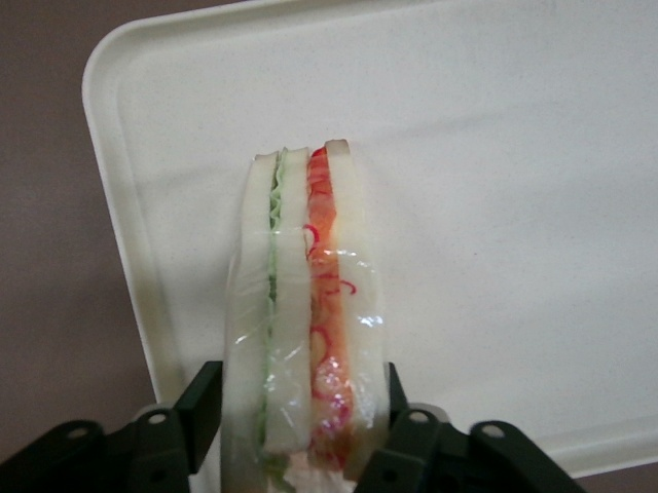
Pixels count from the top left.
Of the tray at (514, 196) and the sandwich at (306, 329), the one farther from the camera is the tray.
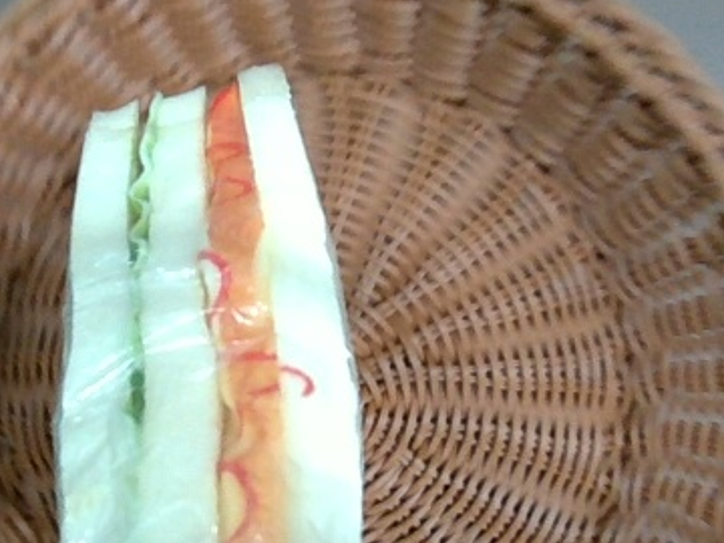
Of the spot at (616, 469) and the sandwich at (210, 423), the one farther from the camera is the spot at (616, 469).
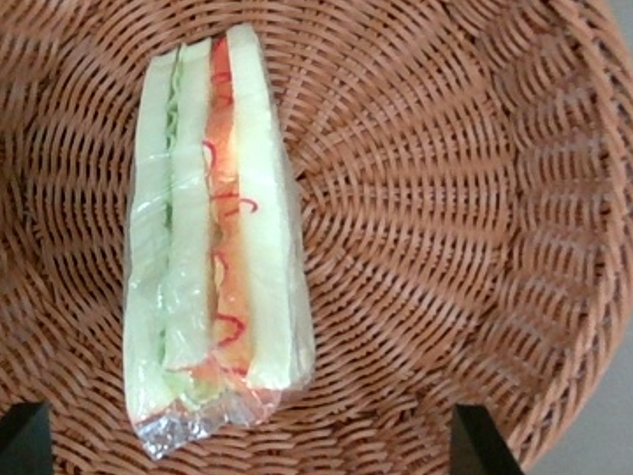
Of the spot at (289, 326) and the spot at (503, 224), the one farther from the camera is the spot at (503, 224).
